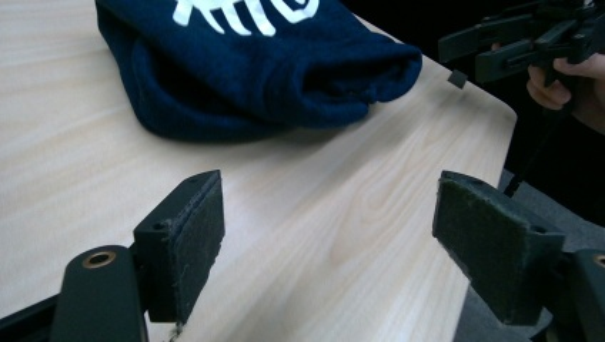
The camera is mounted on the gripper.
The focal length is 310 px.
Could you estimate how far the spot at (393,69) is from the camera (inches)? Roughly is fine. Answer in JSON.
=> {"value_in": 9}
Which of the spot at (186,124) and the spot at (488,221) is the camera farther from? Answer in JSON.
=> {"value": "spot at (186,124)"}
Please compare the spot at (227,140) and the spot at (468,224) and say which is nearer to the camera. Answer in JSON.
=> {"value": "spot at (468,224)"}
